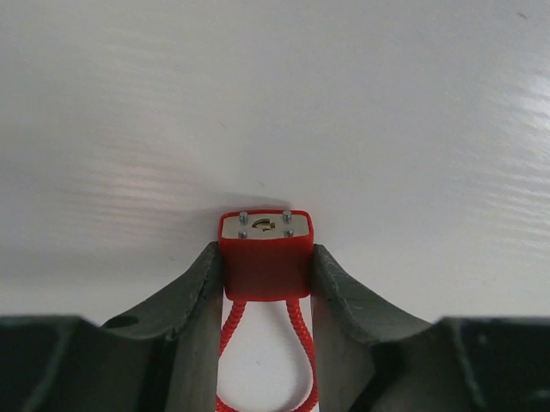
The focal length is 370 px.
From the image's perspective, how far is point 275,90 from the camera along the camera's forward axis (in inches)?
4.78

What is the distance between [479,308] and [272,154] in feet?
0.412

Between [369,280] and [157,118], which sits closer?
[157,118]

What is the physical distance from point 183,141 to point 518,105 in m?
0.117

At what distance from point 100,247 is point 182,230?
35mm

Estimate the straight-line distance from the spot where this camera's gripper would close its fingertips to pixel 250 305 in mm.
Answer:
33

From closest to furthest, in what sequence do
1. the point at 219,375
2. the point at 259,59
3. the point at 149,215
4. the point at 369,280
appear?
the point at 259,59 < the point at 149,215 < the point at 369,280 < the point at 219,375

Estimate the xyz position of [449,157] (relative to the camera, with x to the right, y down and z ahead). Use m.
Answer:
(0.064, -0.018, 0.136)

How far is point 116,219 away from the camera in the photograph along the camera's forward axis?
14.3 cm

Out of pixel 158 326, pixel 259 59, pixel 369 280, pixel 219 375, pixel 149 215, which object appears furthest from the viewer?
pixel 219 375

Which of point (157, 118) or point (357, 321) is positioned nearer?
point (357, 321)

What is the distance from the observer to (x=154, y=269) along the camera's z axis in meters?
0.155

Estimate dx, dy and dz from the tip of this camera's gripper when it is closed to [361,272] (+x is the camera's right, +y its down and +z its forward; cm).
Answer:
(4.0, 1.1, 1.1)

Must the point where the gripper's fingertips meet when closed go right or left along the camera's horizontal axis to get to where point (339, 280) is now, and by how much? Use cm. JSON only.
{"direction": "right", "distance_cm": 2.0}

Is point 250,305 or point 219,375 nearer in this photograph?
point 250,305

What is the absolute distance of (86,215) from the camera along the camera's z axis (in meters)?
0.141

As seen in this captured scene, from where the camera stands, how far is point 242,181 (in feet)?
0.449

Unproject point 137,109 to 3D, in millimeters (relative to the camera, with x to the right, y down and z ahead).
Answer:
(-46, -32, 123)

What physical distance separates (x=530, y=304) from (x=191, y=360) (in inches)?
6.74

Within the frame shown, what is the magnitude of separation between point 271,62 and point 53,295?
0.135 m

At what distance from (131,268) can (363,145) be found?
4.16 inches

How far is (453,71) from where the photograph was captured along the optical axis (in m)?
0.121

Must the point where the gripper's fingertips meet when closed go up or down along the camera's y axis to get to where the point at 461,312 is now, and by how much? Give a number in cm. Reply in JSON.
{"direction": "down", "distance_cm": 3.3}

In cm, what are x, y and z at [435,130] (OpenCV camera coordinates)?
(5.7, -2.7, 13.0)

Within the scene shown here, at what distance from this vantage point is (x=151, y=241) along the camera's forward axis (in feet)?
0.487

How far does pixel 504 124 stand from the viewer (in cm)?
13.0

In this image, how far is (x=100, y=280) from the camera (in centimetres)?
15.7
